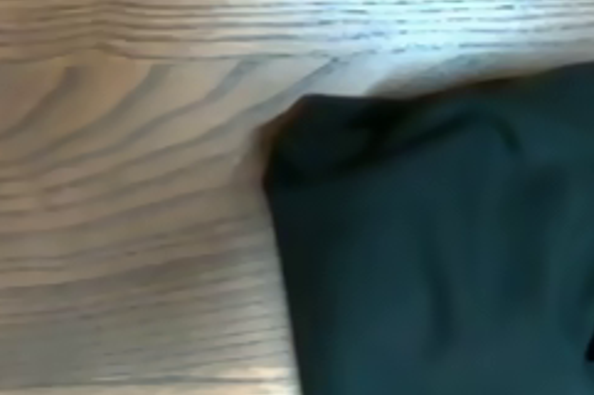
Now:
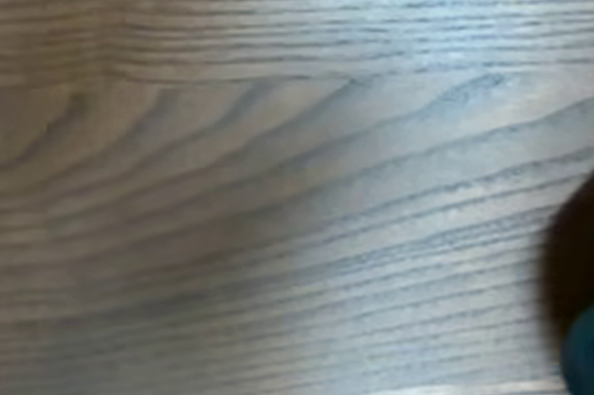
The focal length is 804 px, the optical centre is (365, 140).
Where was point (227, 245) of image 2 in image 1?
[213, 216]
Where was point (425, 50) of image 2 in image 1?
[403, 31]
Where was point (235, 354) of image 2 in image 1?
[219, 321]
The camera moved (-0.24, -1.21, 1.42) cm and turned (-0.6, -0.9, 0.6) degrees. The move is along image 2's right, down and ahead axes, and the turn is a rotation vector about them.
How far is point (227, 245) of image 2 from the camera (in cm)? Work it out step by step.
Same point in image 1: (213, 216)
Lens distortion: small
With the camera's turn undone = (213, 216) rotated by (0.6, 0.9, -0.6) degrees = (227, 209)
Disparity in y = 209 - 245 = -36 px
Pixels from centre = 209 - 140 = 69 px
Depth = (focal length × move down - pixels from centre × move ahead) / disparity = (804 × (-1.21) - 69 × 1.42) / (-36) = (-972.84 - 97.98) / (-36) = -1070.82 / (-36) = 29.7 cm
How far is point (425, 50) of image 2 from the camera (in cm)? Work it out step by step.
Same point in image 1: (403, 31)
Lens distortion: small
With the camera's turn undone = (403, 31) rotated by (0.6, 0.9, -0.6) degrees = (415, 22)
Disparity in y = 22 - 50 = -28 px
Pixels from centre = 22 - 140 = -118 px
Depth = (focal length × move down - pixels from centre × move ahead) / disparity = (804 × (-1.21) - (-118) × 1.42) / (-28) = (-972.84 - (-167.56)) / (-28) = -805.28 / (-28) = 28.8 cm
